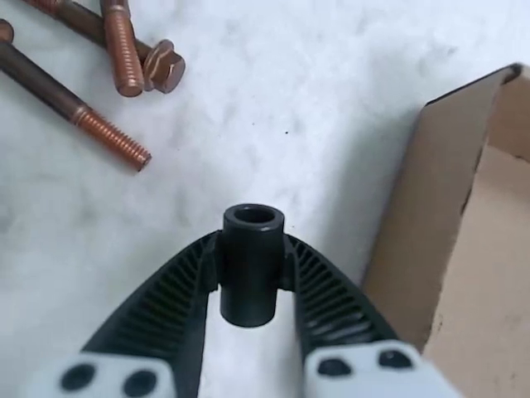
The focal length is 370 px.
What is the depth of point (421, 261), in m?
0.145
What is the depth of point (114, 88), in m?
0.159
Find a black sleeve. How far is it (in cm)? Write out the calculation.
Position in the image: (249, 274)
Edges: (251, 204), (251, 327)
Size in the image = 327 − 204 = 123 px
True size ≈ 4.2 cm
Depth = focal length × true size / size in the image = 370 × 4.2 / 123 = 12.6 cm
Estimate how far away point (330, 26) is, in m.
0.182
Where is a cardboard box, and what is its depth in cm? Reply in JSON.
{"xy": [464, 248], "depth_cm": 19.2}
